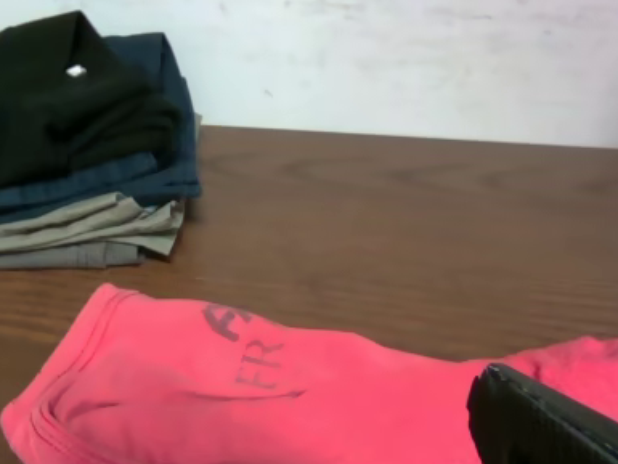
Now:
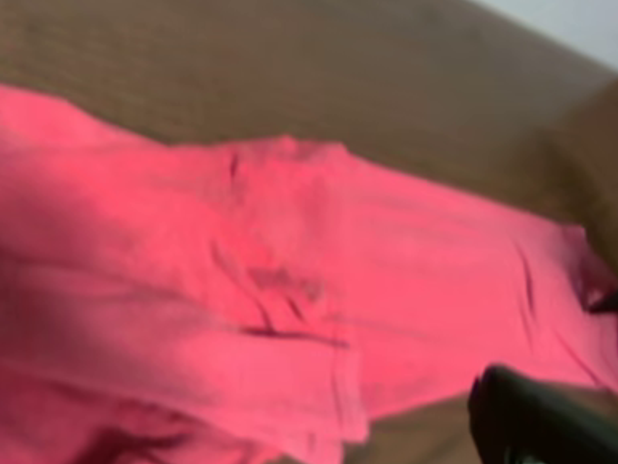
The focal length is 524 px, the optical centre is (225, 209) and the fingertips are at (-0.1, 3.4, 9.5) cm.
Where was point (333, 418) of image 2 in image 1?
out of view
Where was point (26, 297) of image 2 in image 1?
out of view
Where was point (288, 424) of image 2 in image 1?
out of view
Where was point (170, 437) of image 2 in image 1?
out of view
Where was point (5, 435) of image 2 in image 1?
out of view
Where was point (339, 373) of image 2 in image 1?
out of view
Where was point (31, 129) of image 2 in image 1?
[332, 361]
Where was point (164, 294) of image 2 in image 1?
out of view
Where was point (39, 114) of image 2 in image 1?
[336, 348]
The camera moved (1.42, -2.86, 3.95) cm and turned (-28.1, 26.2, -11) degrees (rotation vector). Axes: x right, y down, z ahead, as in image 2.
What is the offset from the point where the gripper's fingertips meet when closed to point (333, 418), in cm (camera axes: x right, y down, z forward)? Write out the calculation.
Match in image 1: out of view, so can't triangulate
Estimated depth ≈ 26.9 cm
Right of the camera = (x − centre x) × depth / focal length = (333 − 225) × 26.9 / 524 = 5.5 cm
Down from the camera = (y − centre y) × depth / focal length = (418 − 209) × 26.9 / 524 = 10.7 cm
Offset = (right, down, depth) − fingertips = (5.5, 10.7, 26.9) − (-0.1, 3.4, 9.5) = (5.6, 7.3, 17.4) cm
Would closing now pinch that exact spot? no
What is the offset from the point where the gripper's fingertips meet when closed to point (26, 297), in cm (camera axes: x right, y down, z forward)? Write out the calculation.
Match in image 1: out of view, so can't triangulate
Estimated depth ≈ 23.3 cm
Right of the camera = (x − centre x) × depth / focal length = (26 − 225) × 23.3 / 524 = -8.8 cm
Down from the camera = (y − centre y) × depth / focal length = (297 − 209) × 23.3 / 524 = 3.9 cm
Offset = (right, down, depth) − fingertips = (-8.8, 3.9, 23.3) − (-0.1, 3.4, 9.5) = (-8.7, 0.5, 13.8) cm
Would closing now pinch that exact spot? no
